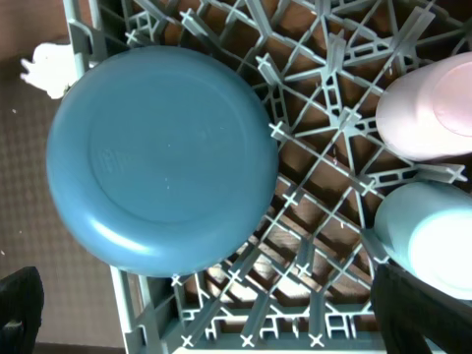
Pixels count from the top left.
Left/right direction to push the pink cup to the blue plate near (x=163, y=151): left.
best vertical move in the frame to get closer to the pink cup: up
